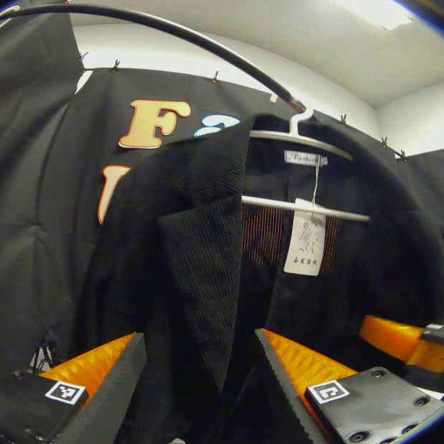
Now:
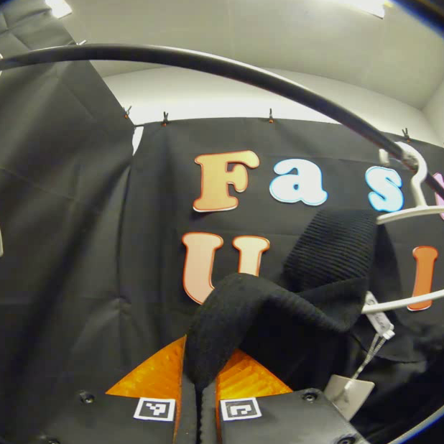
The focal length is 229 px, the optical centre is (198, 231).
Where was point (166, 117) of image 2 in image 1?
[116, 65]
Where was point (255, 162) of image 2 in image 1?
[186, 112]
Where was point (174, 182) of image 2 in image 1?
[107, 121]
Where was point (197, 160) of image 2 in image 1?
[133, 103]
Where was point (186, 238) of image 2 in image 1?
[106, 170]
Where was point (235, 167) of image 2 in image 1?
[166, 113]
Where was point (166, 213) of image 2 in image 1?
[93, 147]
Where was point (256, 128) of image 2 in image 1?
[197, 85]
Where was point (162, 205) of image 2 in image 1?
[89, 140]
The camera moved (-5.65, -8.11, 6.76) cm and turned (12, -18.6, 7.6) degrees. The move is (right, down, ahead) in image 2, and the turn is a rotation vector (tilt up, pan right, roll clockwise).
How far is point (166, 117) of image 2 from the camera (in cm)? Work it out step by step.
Same point in image 1: (116, 65)
Lens distortion: too large to triangulate
Depth by eye ≈ 118.7 cm
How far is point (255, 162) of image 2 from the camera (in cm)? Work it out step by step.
Same point in image 1: (186, 112)
Lens distortion: too large to triangulate
Depth by eye ≈ 96.1 cm
